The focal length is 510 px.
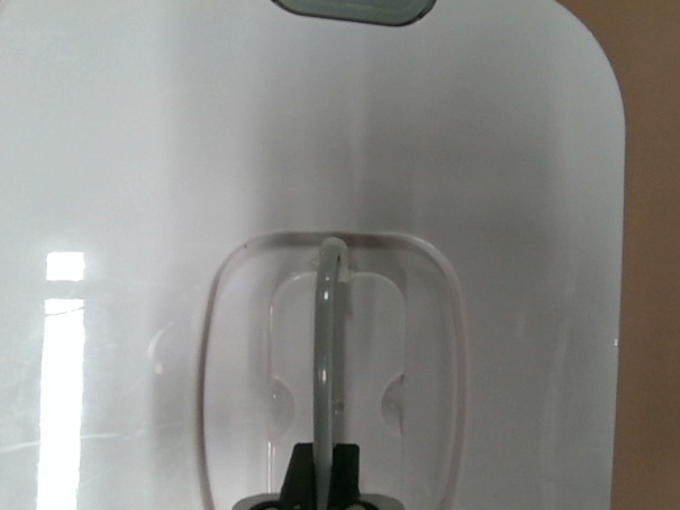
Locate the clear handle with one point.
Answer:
(326, 343)

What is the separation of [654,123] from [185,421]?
0.379m

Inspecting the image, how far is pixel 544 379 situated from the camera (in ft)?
0.665

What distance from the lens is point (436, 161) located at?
20.1 cm

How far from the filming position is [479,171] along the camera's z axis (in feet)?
0.667

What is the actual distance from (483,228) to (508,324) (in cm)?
4.1

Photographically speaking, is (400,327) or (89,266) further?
(400,327)

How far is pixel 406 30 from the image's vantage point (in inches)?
7.87

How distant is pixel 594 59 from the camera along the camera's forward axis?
0.695 ft

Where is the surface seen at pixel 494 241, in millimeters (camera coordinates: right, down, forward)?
(63, -5, 203)

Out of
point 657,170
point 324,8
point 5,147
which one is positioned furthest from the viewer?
point 657,170

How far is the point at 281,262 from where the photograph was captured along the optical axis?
19.1 centimetres

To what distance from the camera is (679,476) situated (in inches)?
15.00

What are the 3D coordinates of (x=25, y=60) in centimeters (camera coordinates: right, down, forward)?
(-10.5, -6.5, 17.5)

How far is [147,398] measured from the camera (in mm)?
180

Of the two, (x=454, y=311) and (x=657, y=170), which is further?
(x=657, y=170)

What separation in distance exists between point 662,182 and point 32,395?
16.24 inches

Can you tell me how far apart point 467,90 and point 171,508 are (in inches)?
7.59
